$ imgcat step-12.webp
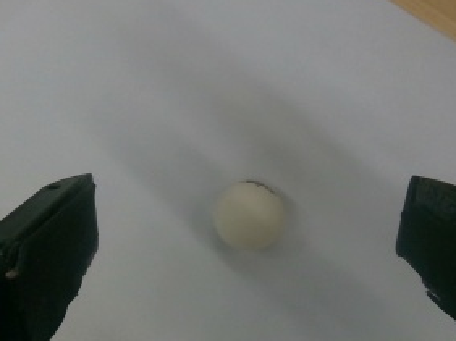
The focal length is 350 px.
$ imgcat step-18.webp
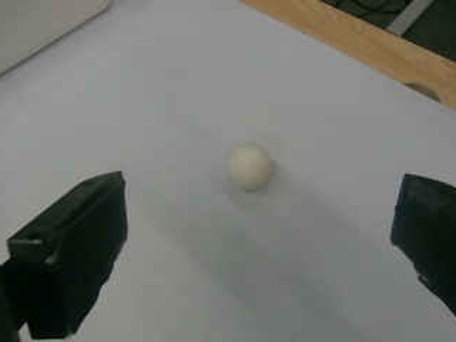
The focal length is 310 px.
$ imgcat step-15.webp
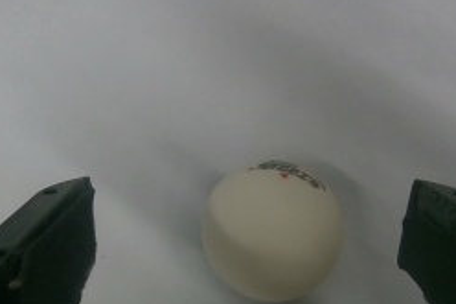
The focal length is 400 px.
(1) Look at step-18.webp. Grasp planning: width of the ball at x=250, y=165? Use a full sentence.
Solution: The ball at x=250, y=165 is roughly 0.040 metres across.
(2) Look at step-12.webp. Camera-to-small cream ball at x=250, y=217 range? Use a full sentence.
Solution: From where the picture was taken, the small cream ball at x=250, y=217 is about 0.186 metres away.
